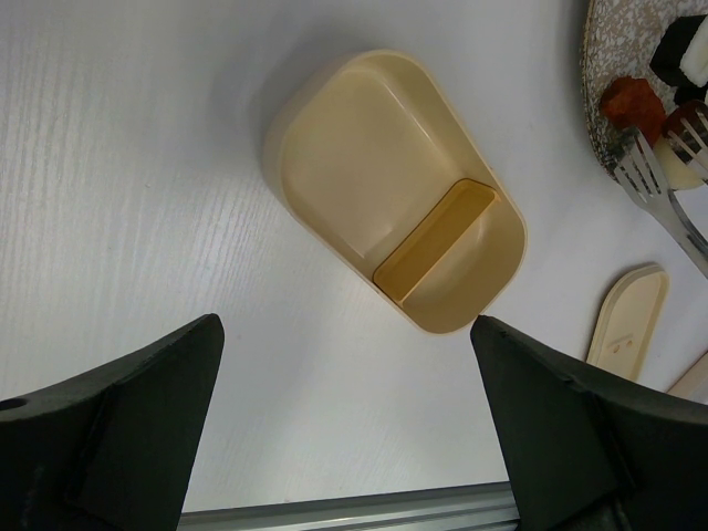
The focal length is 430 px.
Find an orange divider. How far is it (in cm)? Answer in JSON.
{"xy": [435, 241], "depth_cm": 29.0}
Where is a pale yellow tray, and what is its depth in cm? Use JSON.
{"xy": [365, 166], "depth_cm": 26.7}
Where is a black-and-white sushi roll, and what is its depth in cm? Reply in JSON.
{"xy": [680, 55], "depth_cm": 30.6}
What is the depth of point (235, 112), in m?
0.227
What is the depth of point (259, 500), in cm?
34.8
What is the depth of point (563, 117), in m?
0.319
